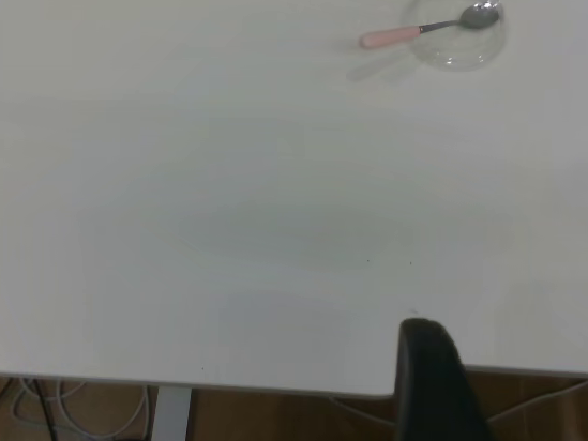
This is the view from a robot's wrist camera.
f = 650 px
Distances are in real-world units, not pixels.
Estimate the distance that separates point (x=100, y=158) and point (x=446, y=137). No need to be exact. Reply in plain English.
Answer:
The actual distance between point (x=100, y=158) and point (x=446, y=137) is close to 0.28 m.
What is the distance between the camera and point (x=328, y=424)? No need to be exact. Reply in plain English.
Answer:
The depth of point (x=328, y=424) is 1.03 m.
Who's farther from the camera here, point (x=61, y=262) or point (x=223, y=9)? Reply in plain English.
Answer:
Between point (x=61, y=262) and point (x=223, y=9), the greater distance from the camera belongs to point (x=223, y=9).
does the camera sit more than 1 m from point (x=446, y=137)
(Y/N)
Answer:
N
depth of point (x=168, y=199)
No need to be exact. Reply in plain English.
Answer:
In this image, the depth of point (x=168, y=199) is roughly 0.50 m.
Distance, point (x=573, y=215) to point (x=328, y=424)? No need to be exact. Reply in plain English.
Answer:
The distance from point (x=573, y=215) to point (x=328, y=424) is 0.63 m.
